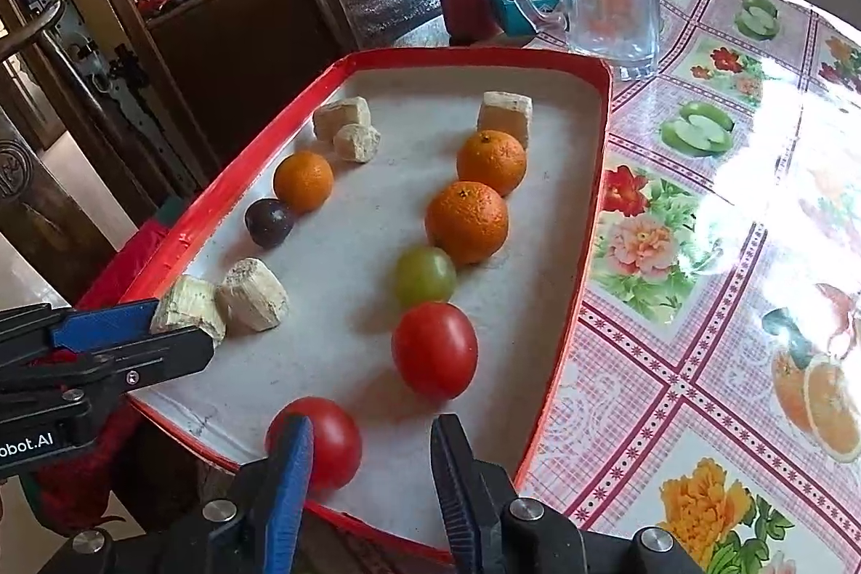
Width across the red tomato at column 434, row 339, please. Answer in cm. Use a full sentence. -> The red tomato at column 434, row 339 measures 2.9 cm across.
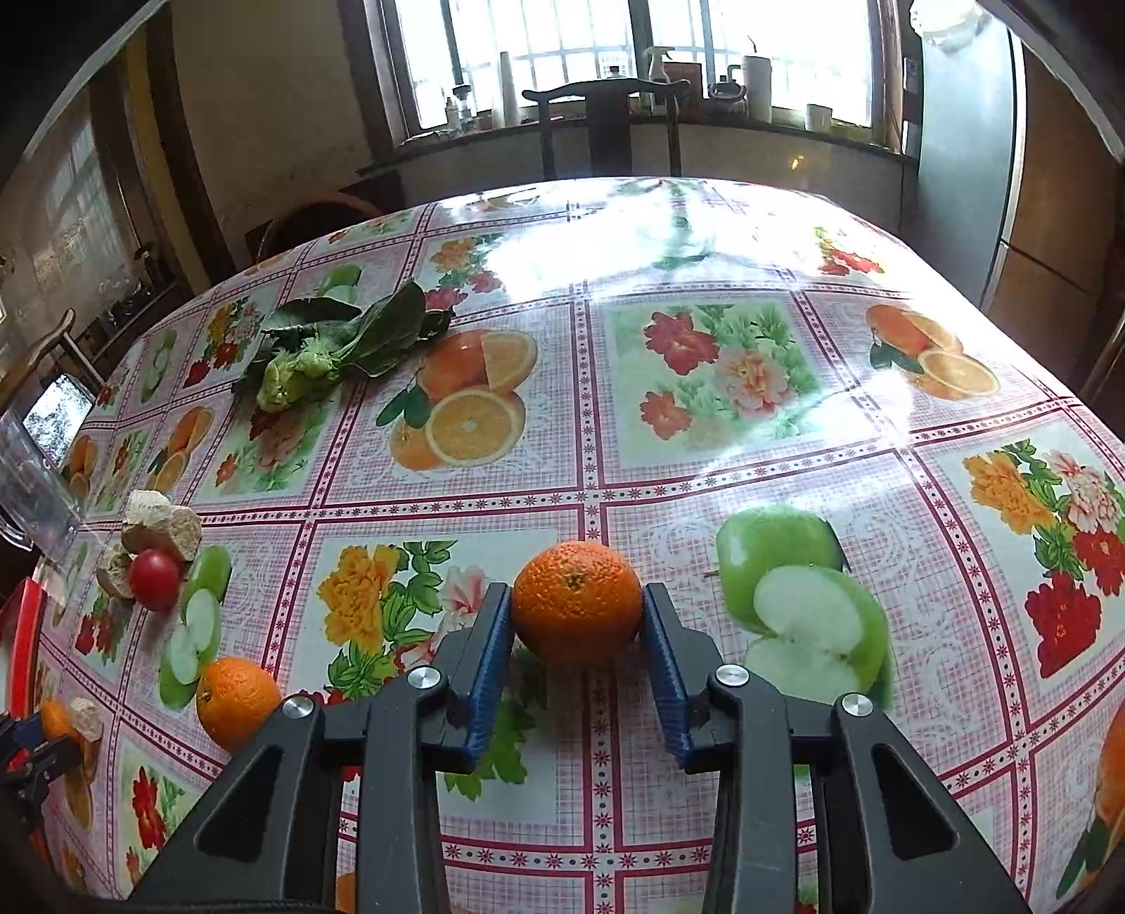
Width across the small orange at column 576, row 597, please. Answer in cm. Use a full sentence. -> The small orange at column 576, row 597 measures 3.4 cm across.
